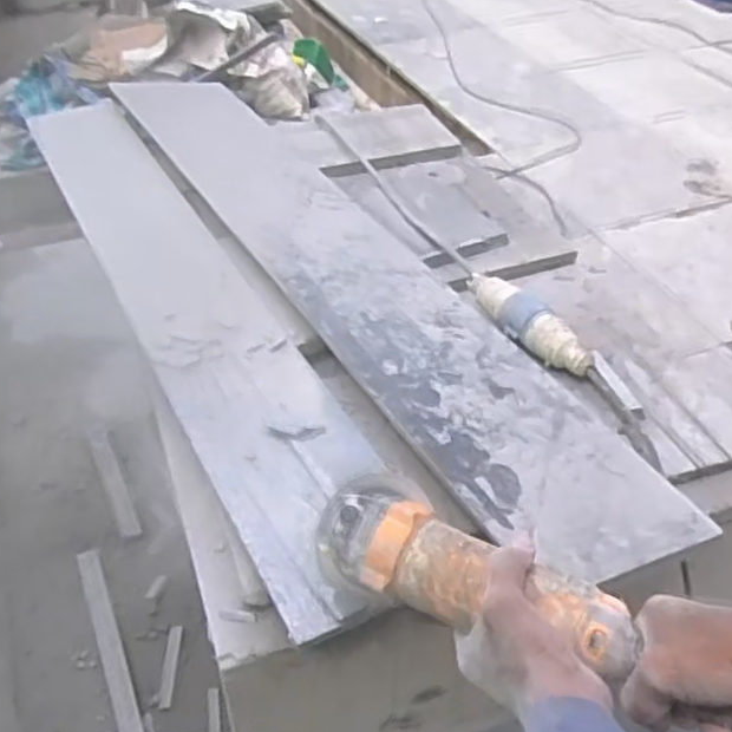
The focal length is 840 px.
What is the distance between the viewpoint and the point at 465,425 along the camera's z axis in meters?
0.819

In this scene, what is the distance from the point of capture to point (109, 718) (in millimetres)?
1424

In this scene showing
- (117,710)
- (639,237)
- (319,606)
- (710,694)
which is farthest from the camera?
(639,237)

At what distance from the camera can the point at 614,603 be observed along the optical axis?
550 millimetres

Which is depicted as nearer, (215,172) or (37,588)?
(215,172)

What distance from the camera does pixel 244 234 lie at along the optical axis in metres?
1.079

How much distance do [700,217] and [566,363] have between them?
1.998 metres

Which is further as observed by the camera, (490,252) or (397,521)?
(490,252)

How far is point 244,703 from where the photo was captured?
2.450ft

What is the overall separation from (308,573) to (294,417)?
7.15 inches

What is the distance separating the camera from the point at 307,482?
78.0 centimetres

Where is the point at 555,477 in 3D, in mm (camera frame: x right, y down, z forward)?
(176, 104, 785)

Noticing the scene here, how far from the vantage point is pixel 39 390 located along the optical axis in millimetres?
2155

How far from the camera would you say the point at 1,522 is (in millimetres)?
1763

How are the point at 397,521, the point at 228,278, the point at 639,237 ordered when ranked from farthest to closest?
the point at 639,237 > the point at 228,278 > the point at 397,521

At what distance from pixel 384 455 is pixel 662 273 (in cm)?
192.3

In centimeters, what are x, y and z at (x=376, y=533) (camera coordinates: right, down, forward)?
(0.7, 12.0, 60.2)

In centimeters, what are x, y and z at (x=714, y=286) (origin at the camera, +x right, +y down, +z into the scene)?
(102.5, -23.4, 248.1)

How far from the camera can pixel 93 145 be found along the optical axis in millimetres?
1320

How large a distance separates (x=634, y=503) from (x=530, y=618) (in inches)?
11.21

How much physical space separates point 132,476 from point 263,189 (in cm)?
85.7

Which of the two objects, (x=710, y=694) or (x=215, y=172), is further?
(x=215, y=172)

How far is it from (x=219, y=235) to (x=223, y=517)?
0.456m
